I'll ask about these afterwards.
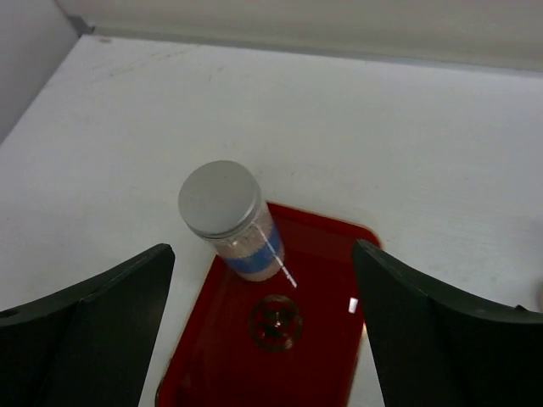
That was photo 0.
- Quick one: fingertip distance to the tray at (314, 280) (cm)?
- The tray at (314, 280) is located 21.1 centimetres from the end effector's fingertips.
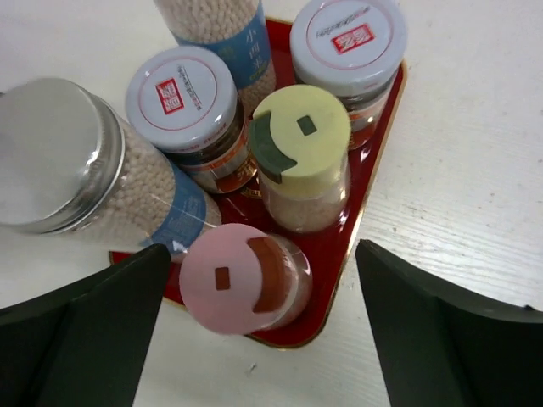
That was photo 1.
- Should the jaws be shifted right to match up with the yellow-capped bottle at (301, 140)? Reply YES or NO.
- YES
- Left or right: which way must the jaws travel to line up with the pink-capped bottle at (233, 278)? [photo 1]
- To bring the tool in line with the pink-capped bottle at (233, 278), nudge it left.
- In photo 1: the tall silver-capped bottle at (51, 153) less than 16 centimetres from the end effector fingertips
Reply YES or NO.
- YES
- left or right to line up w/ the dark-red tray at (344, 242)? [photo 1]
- Aligning the TCP with the dark-red tray at (344, 242) requires a shift to the right.
